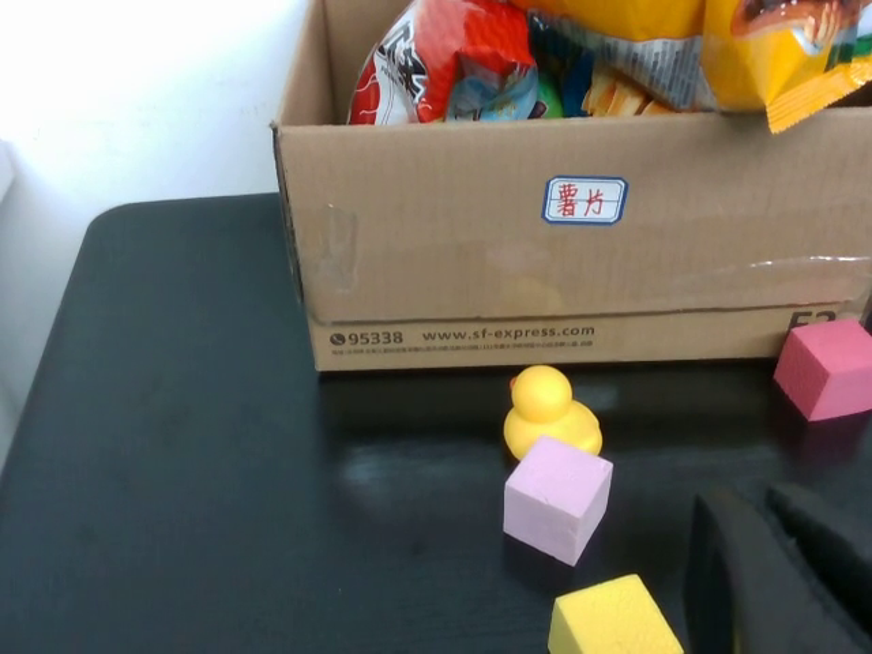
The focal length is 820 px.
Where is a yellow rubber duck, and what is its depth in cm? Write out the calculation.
Location: (547, 409)
Edge pixels: (508, 414), (586, 408)
Size in pixels = sqrt((586 - 508)**2 + (414 - 408)**2) = 78 px
True size ~ 4.0 cm
Depth = focal length * true size / size in pixels = 820 * 4.0 / 78 = 42.1 cm
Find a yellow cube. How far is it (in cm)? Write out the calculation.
Location: (613, 616)
Edge pixels: (553, 614), (661, 614)
Size in pixels = 661 - 553 = 108 px
True size ~ 4.1 cm
Depth = focal length * true size / size in pixels = 820 * 4.1 / 108 = 31.1 cm
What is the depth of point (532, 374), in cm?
42.0
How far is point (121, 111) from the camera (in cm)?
60.8
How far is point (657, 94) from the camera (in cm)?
44.2
